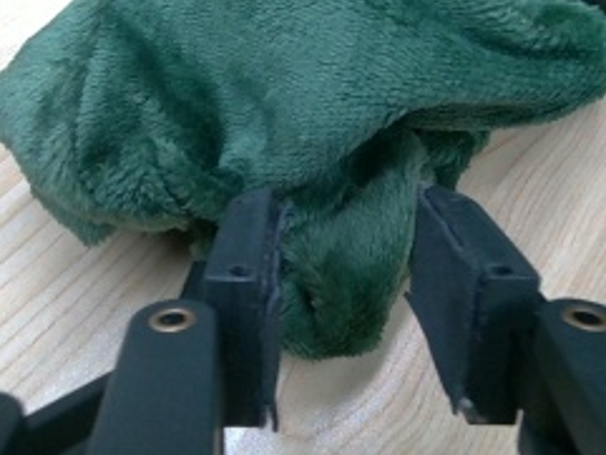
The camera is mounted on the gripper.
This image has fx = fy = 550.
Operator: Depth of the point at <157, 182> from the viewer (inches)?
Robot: 5 inches
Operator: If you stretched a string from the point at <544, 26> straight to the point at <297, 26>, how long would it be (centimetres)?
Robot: 5 centimetres
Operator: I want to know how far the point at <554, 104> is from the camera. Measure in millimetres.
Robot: 111 millimetres
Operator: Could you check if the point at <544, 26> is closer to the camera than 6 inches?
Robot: yes
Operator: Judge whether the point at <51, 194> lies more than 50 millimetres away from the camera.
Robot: yes
